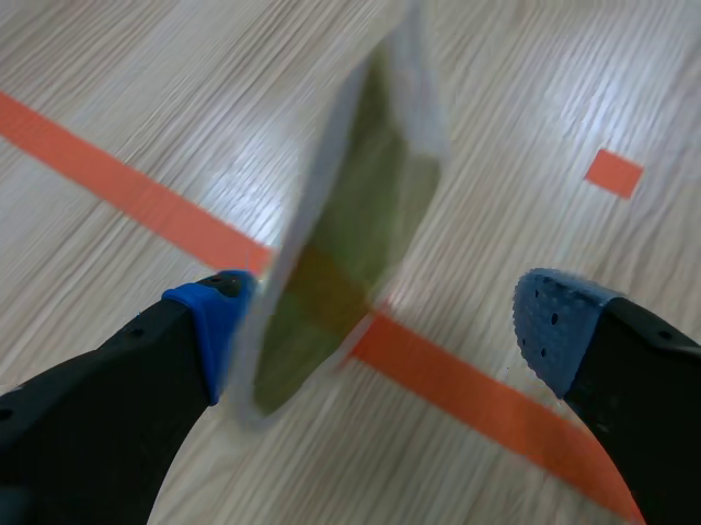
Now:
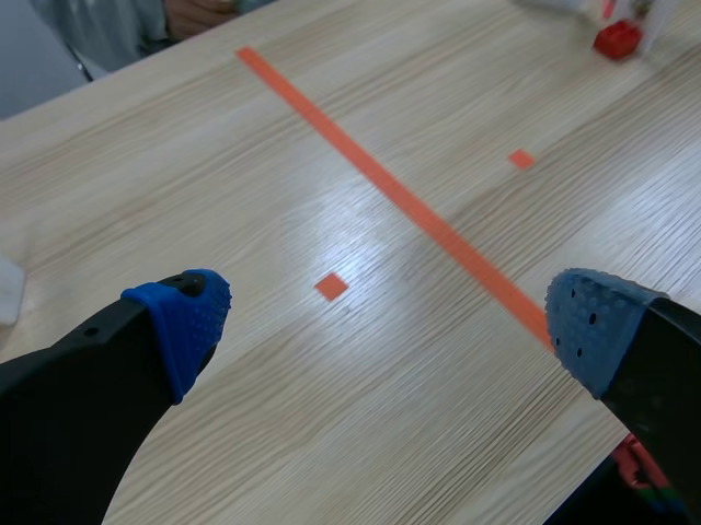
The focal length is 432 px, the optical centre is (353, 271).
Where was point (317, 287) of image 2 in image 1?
out of view
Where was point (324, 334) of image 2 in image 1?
out of view
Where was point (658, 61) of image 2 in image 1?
out of view
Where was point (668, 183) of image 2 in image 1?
out of view
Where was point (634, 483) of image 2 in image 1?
out of view
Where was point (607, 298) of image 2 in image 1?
on the gripper
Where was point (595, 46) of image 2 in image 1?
out of view
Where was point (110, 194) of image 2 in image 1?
out of view
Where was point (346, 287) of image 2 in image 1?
out of view
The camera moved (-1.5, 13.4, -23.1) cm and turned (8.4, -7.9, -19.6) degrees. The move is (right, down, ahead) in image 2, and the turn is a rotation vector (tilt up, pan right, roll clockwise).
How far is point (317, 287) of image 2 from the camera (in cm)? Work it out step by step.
Match in image 1: out of view, so can't triangulate
Depth by eye ≈ 34.4 cm
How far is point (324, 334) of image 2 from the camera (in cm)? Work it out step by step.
Match in image 1: out of view, so can't triangulate
Depth by eye ≈ 32.3 cm
